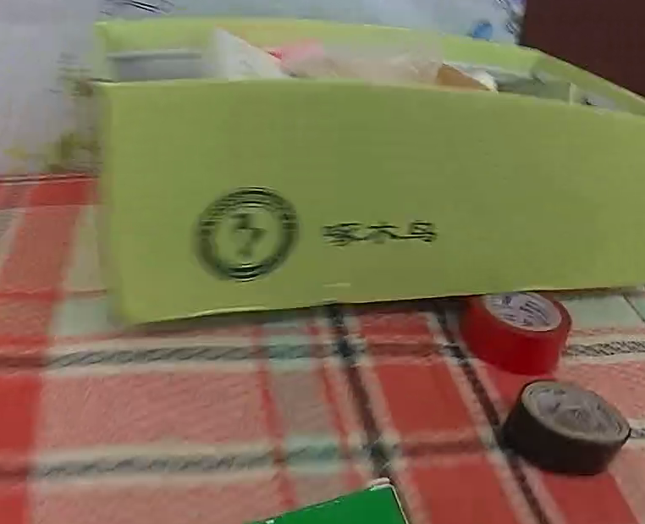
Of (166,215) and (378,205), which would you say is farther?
(378,205)

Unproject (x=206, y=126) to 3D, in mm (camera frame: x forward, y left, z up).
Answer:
(189, 35, 42)

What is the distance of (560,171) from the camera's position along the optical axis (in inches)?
9.48

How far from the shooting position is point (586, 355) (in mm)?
269

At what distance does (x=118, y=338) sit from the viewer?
0.751 ft

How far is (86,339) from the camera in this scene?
226mm

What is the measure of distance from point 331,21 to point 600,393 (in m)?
0.242

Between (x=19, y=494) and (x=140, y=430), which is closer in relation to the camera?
(x=19, y=494)

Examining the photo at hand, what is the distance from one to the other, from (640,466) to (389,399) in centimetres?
10.6

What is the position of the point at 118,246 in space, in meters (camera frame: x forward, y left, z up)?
(0.199, 0.066, 0.007)

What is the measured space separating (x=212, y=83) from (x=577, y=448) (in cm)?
16.9

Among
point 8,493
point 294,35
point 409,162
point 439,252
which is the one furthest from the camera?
point 294,35

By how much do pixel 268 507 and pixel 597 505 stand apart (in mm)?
117

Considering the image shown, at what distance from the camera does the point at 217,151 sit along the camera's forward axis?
19.4 centimetres

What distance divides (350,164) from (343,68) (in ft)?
0.481

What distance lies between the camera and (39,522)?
0.160m

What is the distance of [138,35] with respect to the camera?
309 mm

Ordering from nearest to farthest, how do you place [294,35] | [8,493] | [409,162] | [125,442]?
[8,493] → [125,442] → [409,162] → [294,35]

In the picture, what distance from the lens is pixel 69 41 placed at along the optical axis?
1.060 ft

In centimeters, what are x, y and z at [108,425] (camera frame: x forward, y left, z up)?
(19.4, 7.1, -5.2)

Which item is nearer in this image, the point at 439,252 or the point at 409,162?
the point at 409,162

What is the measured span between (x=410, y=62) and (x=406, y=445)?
0.235 meters

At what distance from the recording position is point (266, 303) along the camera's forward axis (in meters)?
0.231
